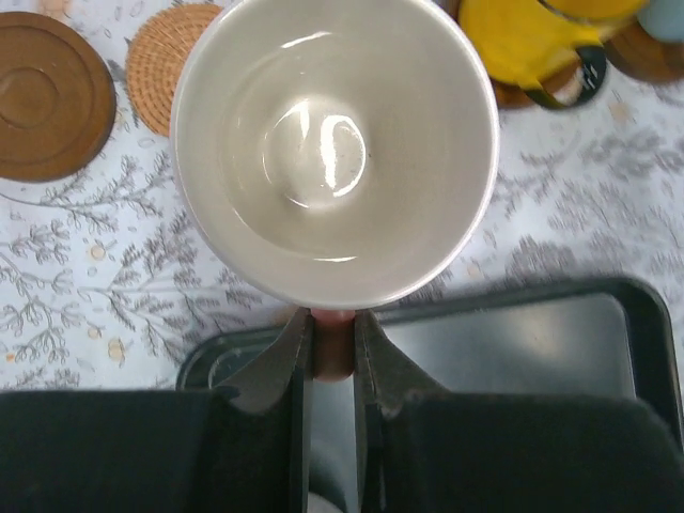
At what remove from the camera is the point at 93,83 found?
0.885 feet

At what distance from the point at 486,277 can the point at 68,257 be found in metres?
0.292

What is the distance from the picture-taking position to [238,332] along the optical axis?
267 millimetres

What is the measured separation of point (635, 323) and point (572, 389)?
0.225 feet

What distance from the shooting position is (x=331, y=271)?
121 millimetres

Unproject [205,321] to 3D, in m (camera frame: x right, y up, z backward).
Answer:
(-0.096, -0.041, -0.287)

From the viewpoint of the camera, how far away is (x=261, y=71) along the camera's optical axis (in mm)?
113

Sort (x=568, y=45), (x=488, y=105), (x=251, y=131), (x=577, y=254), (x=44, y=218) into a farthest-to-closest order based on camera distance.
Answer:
(x=577, y=254)
(x=44, y=218)
(x=568, y=45)
(x=251, y=131)
(x=488, y=105)

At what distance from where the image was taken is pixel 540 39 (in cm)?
23.1

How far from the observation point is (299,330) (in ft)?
0.382

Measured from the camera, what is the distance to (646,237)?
1.029 feet

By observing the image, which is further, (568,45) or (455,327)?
(455,327)

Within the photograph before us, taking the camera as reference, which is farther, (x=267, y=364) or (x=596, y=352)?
(x=596, y=352)

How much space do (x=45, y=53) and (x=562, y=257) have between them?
38.4 cm

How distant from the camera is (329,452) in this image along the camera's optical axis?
0.964ft

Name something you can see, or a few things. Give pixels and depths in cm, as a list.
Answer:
- pink cup (333, 150): 14.5 cm
- tray (514, 330): 30.4 cm

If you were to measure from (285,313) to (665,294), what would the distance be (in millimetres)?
289

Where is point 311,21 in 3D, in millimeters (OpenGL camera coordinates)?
(-9, 61, -105)
